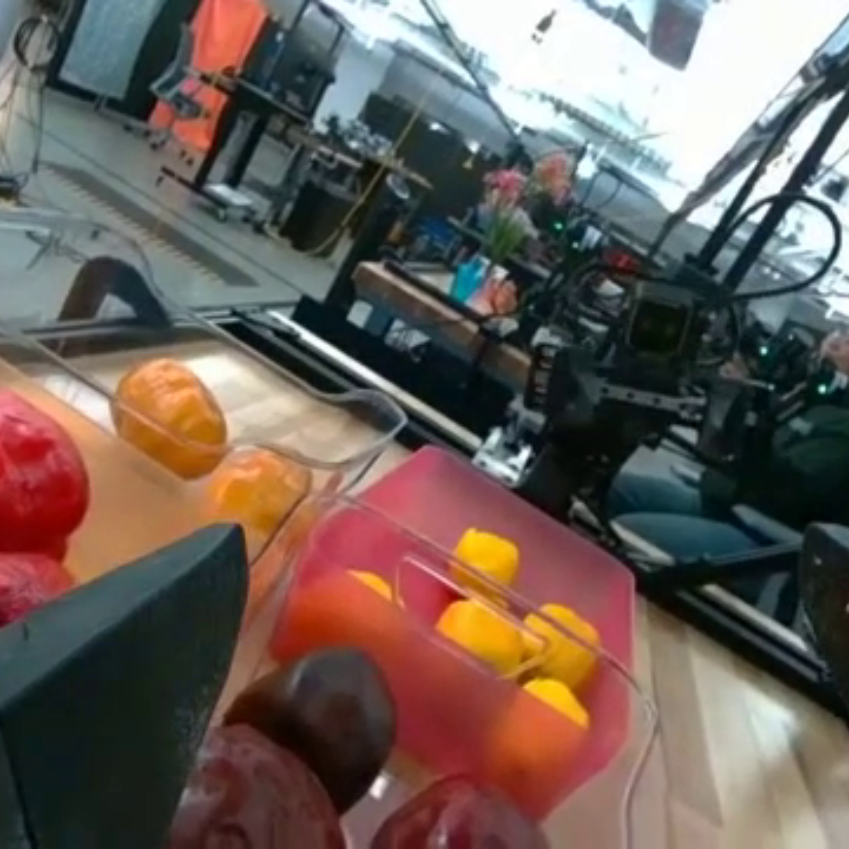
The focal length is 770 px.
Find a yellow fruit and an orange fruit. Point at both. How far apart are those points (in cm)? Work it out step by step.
Yellow fruit: at (482, 628), depth ≈ 41.7 cm
Orange fruit: at (166, 411), depth ≈ 44.6 cm
Gap in the image plane ≈ 21.9 cm
Depth gap = 44.6 - 41.7 = 2.9 cm
Total distance = √(gap in the image plane² + depth gap²) = √(21.9² + 2.9²) = 22.1 cm
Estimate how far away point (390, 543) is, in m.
0.55
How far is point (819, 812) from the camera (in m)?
0.54
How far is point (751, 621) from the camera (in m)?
0.79
